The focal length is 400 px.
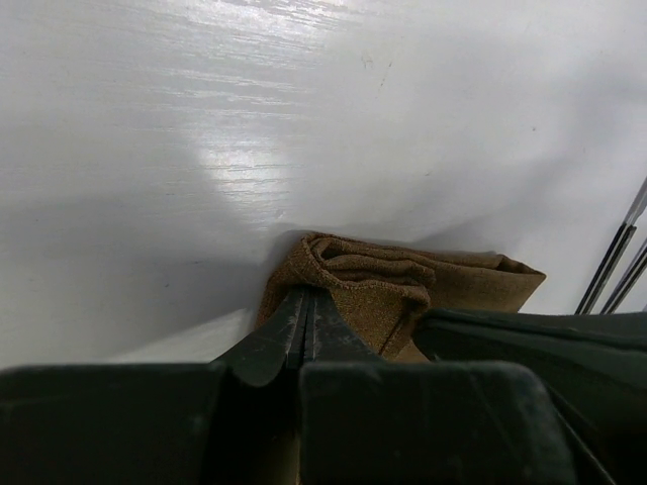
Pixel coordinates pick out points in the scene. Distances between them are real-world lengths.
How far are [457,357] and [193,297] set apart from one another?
0.294ft

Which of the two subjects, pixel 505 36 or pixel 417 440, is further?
pixel 505 36

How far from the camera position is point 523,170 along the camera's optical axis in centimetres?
20.0

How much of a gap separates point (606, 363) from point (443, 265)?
7.5 cm

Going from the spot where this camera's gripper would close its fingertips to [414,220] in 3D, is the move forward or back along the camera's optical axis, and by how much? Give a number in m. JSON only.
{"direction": "forward", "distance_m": 0.022}

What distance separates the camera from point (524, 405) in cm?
3.2

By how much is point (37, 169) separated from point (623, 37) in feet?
0.806

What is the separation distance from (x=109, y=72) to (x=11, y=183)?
3.3 cm

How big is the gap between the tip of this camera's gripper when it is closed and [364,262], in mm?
23

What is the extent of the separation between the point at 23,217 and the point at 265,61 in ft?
0.230

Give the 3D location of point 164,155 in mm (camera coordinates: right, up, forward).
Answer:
(-42, 24, 101)

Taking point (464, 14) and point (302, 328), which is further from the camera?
point (464, 14)

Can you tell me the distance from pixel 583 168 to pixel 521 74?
0.109 metres

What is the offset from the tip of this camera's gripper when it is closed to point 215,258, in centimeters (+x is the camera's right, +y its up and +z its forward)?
(-2.9, 1.3, -2.3)

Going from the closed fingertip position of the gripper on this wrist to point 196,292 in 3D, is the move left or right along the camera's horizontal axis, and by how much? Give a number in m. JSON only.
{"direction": "left", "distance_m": 0.036}

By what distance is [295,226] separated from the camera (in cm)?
13.7

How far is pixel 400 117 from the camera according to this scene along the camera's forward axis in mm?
138

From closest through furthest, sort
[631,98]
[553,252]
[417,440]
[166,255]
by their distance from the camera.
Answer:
[417,440]
[166,255]
[631,98]
[553,252]

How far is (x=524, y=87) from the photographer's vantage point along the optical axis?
0.167 m

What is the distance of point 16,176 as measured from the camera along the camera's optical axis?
87 mm

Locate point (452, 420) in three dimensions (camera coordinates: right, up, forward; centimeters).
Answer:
(1.0, -1.4, 3.1)

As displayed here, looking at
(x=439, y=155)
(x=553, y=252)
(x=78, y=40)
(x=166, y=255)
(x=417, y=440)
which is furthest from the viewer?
(x=553, y=252)

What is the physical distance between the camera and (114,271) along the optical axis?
0.360 feet

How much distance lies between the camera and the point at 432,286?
0.598 ft

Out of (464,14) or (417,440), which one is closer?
(417,440)

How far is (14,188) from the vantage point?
8.8 cm

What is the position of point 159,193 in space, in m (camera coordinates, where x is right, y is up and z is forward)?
(-0.045, 0.015, 0.106)
